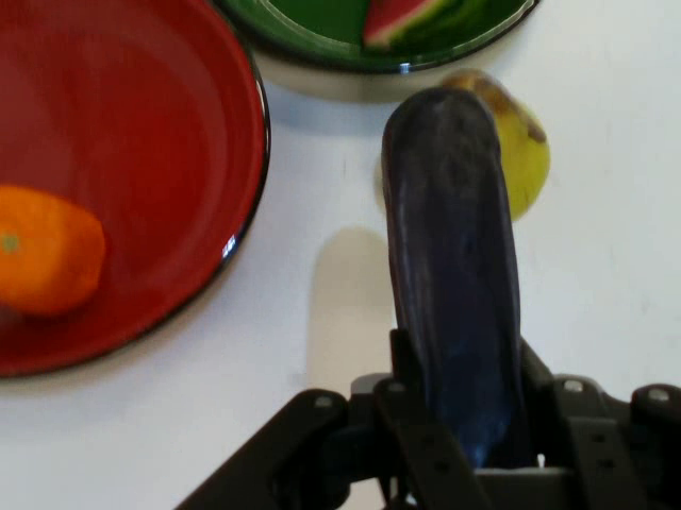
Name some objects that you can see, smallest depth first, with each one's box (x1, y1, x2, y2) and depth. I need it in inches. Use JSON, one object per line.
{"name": "yellow-green pear", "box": [443, 69, 550, 220], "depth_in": 11.3}
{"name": "red plate", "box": [0, 0, 269, 377], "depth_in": 14.2}
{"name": "green plate", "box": [214, 0, 539, 73], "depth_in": 15.0}

